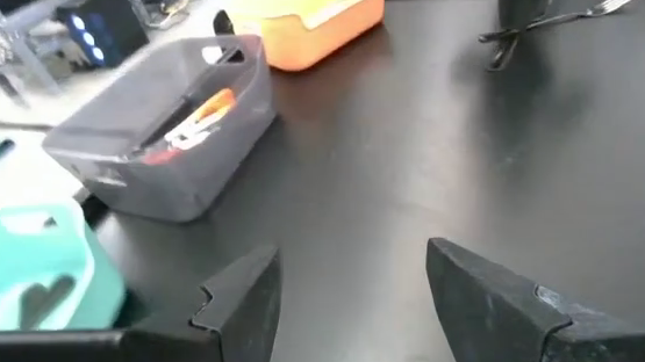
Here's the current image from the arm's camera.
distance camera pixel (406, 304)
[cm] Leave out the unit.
23.3
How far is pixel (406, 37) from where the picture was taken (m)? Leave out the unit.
0.493
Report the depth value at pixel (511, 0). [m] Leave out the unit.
0.414
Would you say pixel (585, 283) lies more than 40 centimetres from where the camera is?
no
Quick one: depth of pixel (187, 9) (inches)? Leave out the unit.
142.7
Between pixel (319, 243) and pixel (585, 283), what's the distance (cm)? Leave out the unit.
17.0
